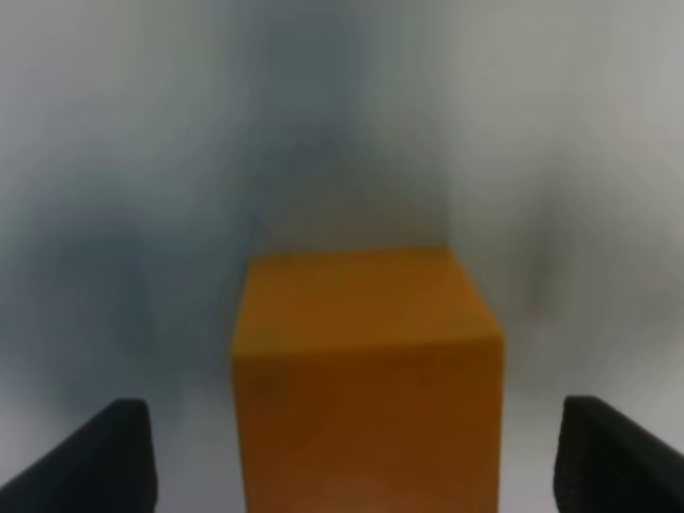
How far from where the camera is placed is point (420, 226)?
130 millimetres

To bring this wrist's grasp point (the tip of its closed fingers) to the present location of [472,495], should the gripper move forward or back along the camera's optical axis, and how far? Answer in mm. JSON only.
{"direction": "back", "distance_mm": 21}

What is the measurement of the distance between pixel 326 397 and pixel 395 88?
59mm

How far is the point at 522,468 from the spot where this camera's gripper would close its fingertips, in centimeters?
4.8

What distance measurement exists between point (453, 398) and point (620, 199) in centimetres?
6.1

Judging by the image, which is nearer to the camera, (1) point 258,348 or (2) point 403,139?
(1) point 258,348

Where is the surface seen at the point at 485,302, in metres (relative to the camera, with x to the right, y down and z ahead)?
(0.029, 0.009, 0.136)

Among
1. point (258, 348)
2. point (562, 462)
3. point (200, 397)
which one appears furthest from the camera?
point (200, 397)

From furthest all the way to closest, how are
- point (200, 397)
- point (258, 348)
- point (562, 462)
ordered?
1. point (200, 397)
2. point (562, 462)
3. point (258, 348)

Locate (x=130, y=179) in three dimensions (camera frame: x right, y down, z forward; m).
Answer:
(-0.041, -0.016, 0.124)

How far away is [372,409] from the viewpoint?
0.10 metres

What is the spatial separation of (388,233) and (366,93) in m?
0.03

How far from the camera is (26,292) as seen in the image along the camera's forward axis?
0.13m

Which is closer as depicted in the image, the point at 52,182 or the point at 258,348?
the point at 258,348

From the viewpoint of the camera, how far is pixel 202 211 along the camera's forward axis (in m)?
0.13

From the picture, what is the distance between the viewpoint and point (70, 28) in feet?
0.38

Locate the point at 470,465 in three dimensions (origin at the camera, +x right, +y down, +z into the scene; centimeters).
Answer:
(1.9, 3.2, 10.1)

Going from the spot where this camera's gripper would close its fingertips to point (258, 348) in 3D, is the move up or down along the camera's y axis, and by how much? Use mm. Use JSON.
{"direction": "up", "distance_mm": 17}

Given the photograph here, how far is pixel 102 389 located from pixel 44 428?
0.051 ft

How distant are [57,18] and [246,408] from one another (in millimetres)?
76

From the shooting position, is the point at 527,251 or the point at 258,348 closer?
the point at 258,348

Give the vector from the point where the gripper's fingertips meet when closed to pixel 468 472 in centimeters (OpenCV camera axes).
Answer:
(1.5, 0.3, -2.2)

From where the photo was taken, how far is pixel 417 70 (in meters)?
0.12

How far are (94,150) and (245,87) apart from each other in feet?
0.10

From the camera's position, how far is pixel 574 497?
110 mm

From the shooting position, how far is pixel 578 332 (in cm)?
14.0

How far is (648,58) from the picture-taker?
0.401ft
